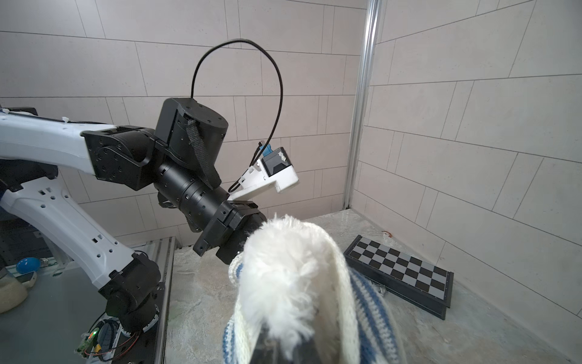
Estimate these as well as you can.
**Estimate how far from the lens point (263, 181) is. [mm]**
246 millimeters

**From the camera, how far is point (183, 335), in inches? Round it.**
17 inches

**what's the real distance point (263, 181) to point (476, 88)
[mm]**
568 millimeters

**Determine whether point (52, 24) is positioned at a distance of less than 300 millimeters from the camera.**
no

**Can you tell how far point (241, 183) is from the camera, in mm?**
264 millimeters

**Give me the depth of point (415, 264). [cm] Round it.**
55 centimeters

